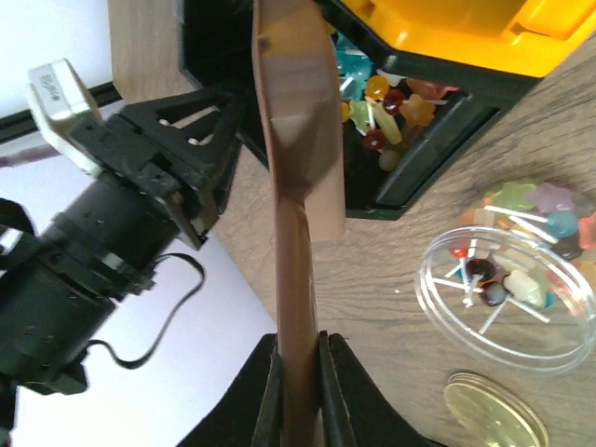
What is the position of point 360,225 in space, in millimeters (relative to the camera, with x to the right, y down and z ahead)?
(58, 2, 327)

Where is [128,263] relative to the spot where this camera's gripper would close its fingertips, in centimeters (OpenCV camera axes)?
(-9.2, -1.3, 10.1)

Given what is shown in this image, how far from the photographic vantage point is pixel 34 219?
0.61 meters

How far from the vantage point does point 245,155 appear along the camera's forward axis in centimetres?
42.1

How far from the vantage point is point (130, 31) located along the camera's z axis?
0.48m

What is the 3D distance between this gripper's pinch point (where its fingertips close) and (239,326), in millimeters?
635

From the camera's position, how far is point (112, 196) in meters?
0.20

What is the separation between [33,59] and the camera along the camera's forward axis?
533 millimetres

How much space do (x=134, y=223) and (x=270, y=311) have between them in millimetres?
497

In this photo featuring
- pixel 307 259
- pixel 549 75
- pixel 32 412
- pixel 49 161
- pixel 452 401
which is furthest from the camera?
pixel 49 161

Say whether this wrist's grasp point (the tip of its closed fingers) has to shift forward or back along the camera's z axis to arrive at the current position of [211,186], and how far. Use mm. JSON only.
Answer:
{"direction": "forward", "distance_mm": 114}

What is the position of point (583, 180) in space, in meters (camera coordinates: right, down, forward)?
(0.139, -0.021, 0.174)

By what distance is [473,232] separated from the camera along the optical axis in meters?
0.19

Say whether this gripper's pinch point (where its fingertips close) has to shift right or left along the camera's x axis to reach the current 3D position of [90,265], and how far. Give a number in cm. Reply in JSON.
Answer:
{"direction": "left", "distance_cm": 10.8}

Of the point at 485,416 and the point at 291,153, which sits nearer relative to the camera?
the point at 291,153

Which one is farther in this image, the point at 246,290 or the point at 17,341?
the point at 246,290

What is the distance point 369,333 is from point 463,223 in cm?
24.4

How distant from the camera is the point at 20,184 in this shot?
23.98 inches

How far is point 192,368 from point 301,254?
2.097 feet

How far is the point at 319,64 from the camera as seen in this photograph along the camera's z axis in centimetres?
9.7

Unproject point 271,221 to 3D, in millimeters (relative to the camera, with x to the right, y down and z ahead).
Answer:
(-31, -3, 459)

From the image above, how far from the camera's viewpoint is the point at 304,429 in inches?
2.81

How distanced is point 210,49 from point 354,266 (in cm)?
23.5

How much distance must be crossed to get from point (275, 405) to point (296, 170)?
70 millimetres

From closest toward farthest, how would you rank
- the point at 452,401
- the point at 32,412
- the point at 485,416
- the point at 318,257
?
the point at 485,416
the point at 452,401
the point at 318,257
the point at 32,412

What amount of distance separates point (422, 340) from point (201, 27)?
0.32 meters

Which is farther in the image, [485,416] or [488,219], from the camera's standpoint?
[485,416]
